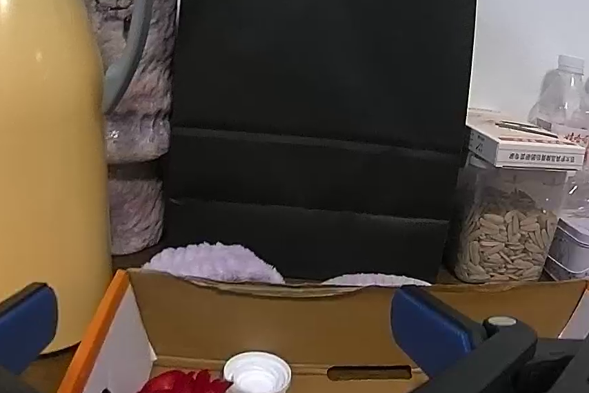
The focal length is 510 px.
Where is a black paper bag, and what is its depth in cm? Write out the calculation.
Position in the image: (322, 83)
Edges: (172, 81), (467, 104)
Apparent size = √((467 - 172)² + (104 - 81)²) = 296 px
Actual size ≈ 25.2 cm
Depth = focal length · actual size / apparent size = 510 · 25.2 / 296 = 43.4 cm
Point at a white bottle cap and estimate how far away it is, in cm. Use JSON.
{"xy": [258, 378], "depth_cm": 28.6}
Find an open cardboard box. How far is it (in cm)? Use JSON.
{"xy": [363, 311], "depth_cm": 30.0}
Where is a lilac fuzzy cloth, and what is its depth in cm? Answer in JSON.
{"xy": [215, 261], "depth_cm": 32.3}
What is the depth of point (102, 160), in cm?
34.2
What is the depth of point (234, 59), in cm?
42.1
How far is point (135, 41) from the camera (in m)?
0.297
